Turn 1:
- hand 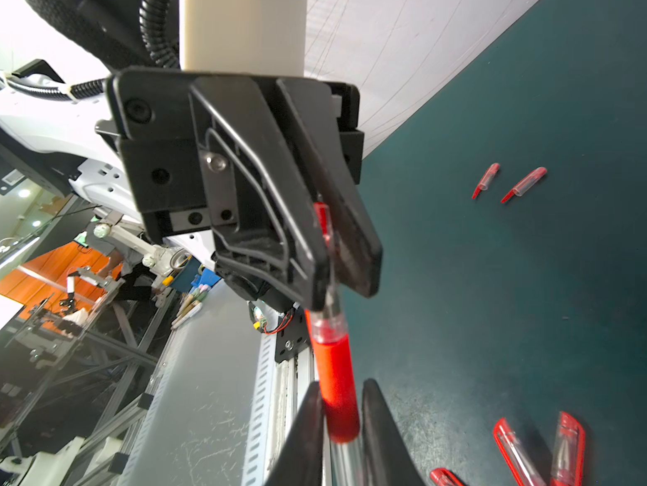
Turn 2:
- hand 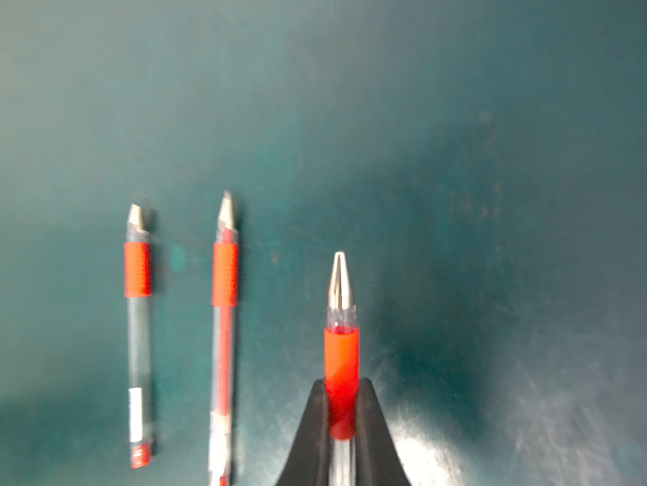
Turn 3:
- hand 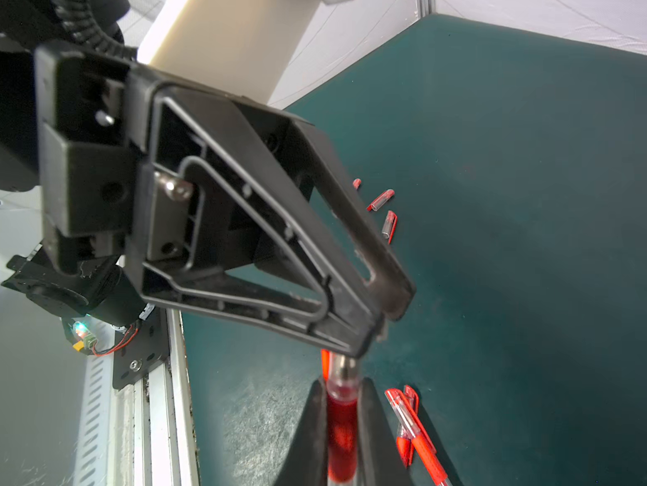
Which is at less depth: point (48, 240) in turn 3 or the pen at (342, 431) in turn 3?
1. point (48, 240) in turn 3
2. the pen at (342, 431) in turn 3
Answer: 2
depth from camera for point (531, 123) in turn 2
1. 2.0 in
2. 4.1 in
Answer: 2
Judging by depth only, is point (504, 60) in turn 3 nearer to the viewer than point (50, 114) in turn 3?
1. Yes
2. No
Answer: 2
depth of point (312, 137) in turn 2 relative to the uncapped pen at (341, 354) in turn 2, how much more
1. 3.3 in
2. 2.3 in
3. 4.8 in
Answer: 2
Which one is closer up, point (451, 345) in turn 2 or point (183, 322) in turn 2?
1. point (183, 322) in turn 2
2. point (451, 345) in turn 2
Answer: 2
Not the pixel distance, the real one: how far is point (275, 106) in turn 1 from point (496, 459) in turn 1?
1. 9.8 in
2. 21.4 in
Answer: 1
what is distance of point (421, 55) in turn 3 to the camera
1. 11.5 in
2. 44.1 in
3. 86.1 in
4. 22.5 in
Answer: 4
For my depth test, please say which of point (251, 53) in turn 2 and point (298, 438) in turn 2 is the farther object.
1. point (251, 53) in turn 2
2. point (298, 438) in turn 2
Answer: 1
